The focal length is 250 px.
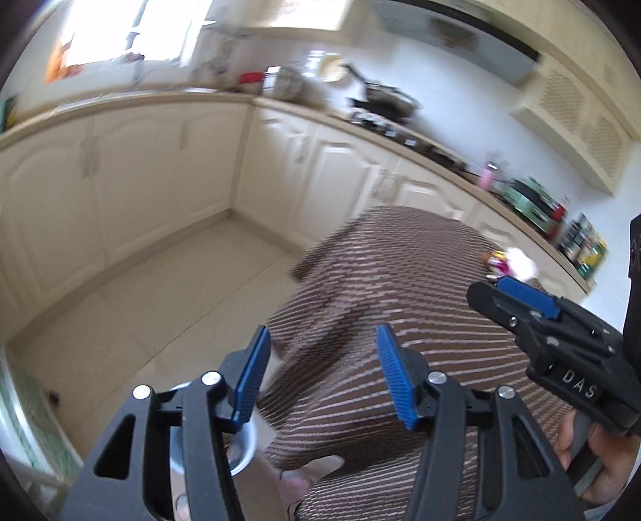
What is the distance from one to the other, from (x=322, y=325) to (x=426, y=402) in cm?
24.0

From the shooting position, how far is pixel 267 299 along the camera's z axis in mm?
1110

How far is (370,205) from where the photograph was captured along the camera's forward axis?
1.072 m

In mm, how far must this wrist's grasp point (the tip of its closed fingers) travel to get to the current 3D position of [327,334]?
168

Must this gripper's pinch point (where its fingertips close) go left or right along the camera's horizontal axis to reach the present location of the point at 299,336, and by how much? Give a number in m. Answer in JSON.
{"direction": "left", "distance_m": 0.033}

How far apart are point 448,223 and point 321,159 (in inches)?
29.30

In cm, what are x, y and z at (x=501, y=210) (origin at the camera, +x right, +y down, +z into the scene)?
(73.9, -23.6, 80.2)

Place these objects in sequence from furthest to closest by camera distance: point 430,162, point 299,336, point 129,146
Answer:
point 430,162 → point 129,146 → point 299,336

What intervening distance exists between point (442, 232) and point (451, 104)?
4.000ft

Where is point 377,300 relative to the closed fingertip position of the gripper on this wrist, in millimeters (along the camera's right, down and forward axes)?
(55, -2, 110)

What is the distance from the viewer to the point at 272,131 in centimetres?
110.2

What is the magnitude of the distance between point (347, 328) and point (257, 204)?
1239 millimetres

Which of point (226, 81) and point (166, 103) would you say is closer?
point (166, 103)

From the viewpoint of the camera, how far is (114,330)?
685 millimetres

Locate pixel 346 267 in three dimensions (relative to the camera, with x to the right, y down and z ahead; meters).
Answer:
(0.031, 0.001, 0.310)

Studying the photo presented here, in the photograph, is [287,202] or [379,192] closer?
[379,192]

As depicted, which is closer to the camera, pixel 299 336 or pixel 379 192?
pixel 299 336

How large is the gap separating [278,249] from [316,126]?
28.14 inches

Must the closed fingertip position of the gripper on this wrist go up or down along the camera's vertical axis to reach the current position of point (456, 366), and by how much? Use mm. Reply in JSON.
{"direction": "down", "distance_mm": 55}

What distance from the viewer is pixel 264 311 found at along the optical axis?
1.050 m

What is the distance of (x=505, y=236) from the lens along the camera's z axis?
32.89 inches

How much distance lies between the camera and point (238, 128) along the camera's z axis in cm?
109.2

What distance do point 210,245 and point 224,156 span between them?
491mm

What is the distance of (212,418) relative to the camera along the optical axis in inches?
2.30

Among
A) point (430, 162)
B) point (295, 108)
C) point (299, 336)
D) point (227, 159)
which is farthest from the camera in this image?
point (227, 159)

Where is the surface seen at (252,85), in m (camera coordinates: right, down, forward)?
(-0.485, -1.271, 1.328)

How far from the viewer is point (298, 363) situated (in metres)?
0.344
